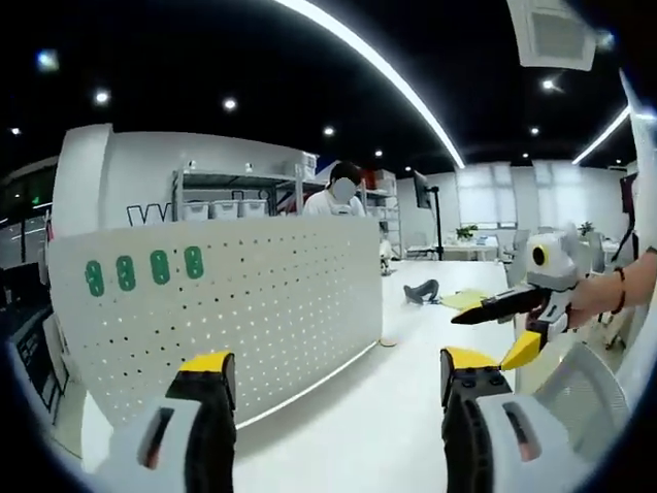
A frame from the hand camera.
So how far away from us is the spot at pixel (172, 306) in this picture? The spot at pixel (172, 306) has a depth from the camera of 0.233 metres.
What's the range from the camera to the person near (336, 192)? Measured from the camera, the person near (336, 192) is 1.646 metres away.
Give the 3D distance separating the spot at pixel (371, 152) and the yellow cloth near (464, 299). distance from the spot at pixel (371, 152) to the yellow cloth near (464, 299) is roughly 4.383 metres
So how far away from us is the white perforated mounting plate near (235, 308) in this picture? Looking through the camera, the white perforated mounting plate near (235, 308) is about 0.304 metres away.
distance from the white table near (381, 432) to the white perforated mounting plate near (235, 308)? The distance separating the white table near (381, 432) and the white perforated mounting plate near (235, 308) is roughly 0.322 metres.
Which of the spot at pixel (341, 293) and the yellow cloth near (464, 299) is the camera farther from? In terms of distance to the camera, between the spot at pixel (341, 293) and the yellow cloth near (464, 299) the larger belongs to the yellow cloth near (464, 299).
Is the white table near (381, 432) farther from the camera than the spot at pixel (297, 387)? No
